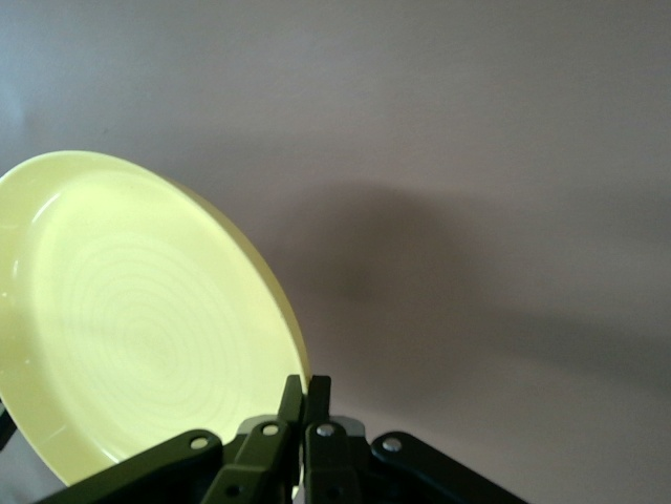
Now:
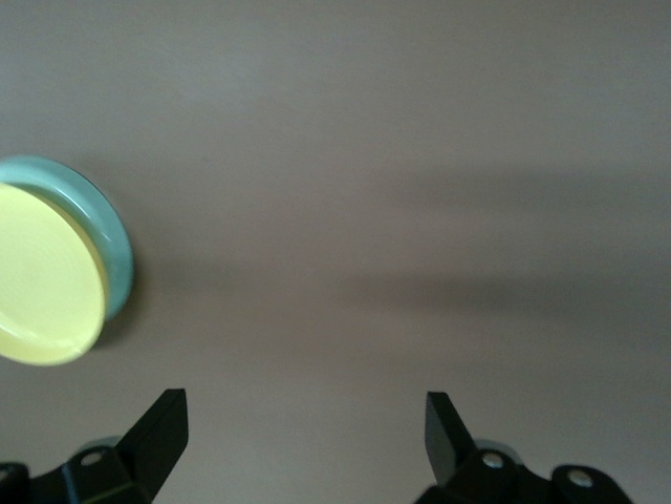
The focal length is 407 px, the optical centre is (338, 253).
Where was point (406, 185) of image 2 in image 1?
[256, 170]
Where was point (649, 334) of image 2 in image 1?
[514, 378]
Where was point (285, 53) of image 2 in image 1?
[152, 29]
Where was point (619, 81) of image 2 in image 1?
[468, 62]
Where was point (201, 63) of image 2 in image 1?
[92, 39]
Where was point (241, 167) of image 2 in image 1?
[126, 140]
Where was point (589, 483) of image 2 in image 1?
on the gripper
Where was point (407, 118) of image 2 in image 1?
[254, 98]
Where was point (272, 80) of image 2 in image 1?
[143, 57]
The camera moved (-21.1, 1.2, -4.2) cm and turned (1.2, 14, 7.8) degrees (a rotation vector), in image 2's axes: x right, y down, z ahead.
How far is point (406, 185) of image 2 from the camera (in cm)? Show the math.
Match in image 1: (256, 170)
Lens distortion: small
Without the rotation = (256, 170) rotated by (-1.2, -14, -7.8) degrees = (134, 192)
Disparity in x = 134 - 406 = -272 px
Pixels from centre = 134 - 338 = -204 px
Depth = (focal length × move right - pixels from centre × move ahead) / disparity = (407 × (-21.1) - (-204) × (-4.2)) / (-272) = (-8587.7 - 856.8) / (-272) = -9444.5 / (-272) = 34.7 cm
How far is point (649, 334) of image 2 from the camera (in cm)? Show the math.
Match in image 1: (514, 378)
Lens distortion: small
Without the rotation = (514, 378) rotated by (-1.2, -14, -7.8) degrees = (421, 361)
Disparity in x = 421 - 649 = -228 px
Pixels from centre = 421 - 338 = 83 px
Depth = (focal length × move right - pixels from centre × move ahead) / disparity = (407 × (-21.1) - 83 × (-4.2)) / (-228) = (-8587.7 - (-348.6)) / (-228) = -8239.1 / (-228) = 36.1 cm
